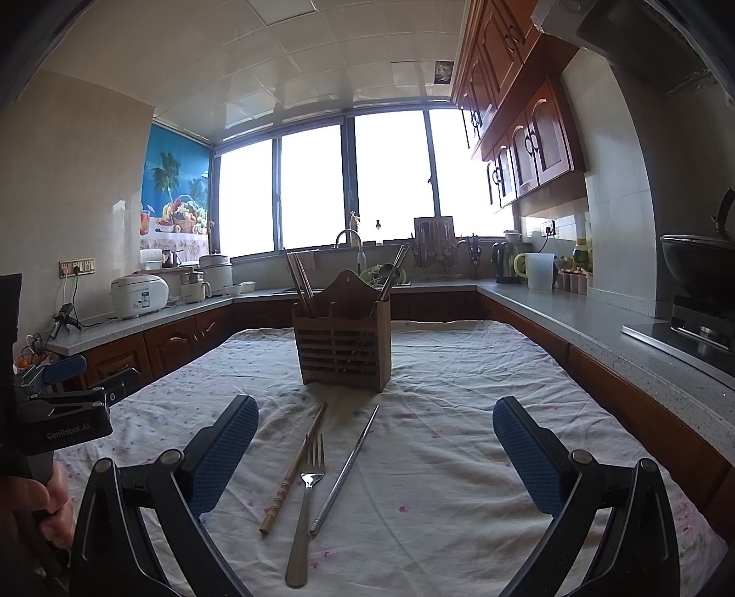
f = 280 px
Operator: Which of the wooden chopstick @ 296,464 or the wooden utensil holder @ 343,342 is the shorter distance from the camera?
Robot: wooden chopstick
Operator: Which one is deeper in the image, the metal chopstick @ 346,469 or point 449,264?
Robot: point 449,264
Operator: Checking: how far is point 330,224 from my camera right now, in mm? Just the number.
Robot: 2202
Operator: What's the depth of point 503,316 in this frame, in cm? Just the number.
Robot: 95.3
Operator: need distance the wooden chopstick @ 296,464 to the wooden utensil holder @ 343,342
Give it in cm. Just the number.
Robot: 21.1
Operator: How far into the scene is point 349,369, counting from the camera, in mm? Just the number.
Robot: 438
